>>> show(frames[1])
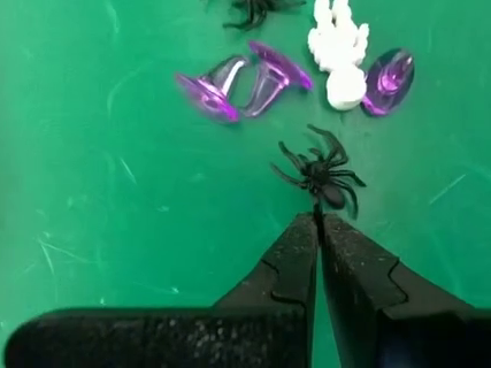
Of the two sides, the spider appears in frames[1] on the right.
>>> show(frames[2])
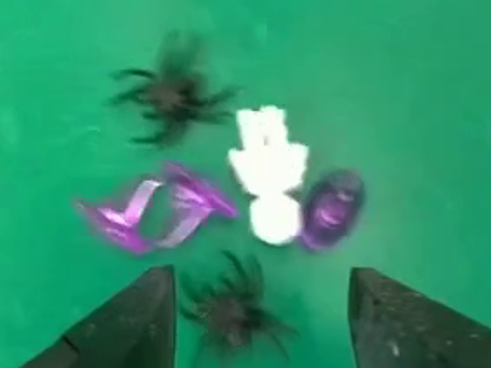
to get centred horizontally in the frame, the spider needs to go right.
